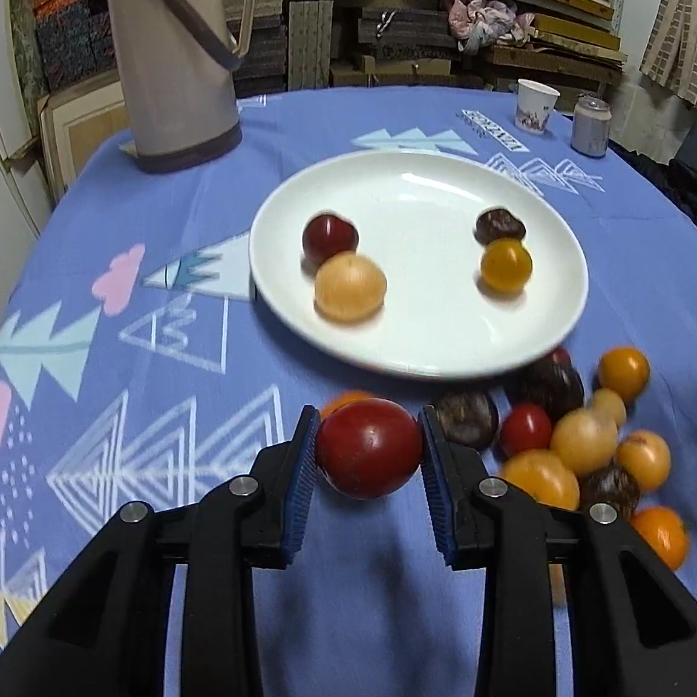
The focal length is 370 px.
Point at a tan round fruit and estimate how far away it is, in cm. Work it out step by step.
Pixel: (349, 283)
Edge pixels: (315, 277), (384, 298)
Span in the image = sqrt((384 - 315)**2 + (298 - 277)**2) = 72 px
Physical span ~ 4.5 cm
Depth = focal length * physical span / span in the image = 370 * 4.5 / 72 = 23.1 cm
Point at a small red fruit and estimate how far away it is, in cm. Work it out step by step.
Pixel: (329, 233)
Edge pixels: (303, 247), (353, 225)
Span in the image = sqrt((353 - 303)**2 + (247 - 225)**2) = 55 px
Physical span ~ 3.7 cm
Depth = focal length * physical span / span in the image = 370 * 3.7 / 55 = 24.9 cm
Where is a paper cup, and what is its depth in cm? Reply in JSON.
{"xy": [534, 100], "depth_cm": 47.5}
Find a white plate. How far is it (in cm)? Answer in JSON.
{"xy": [413, 206], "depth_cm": 33.2}
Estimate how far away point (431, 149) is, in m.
0.440
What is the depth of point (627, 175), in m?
0.455
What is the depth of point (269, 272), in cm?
24.1
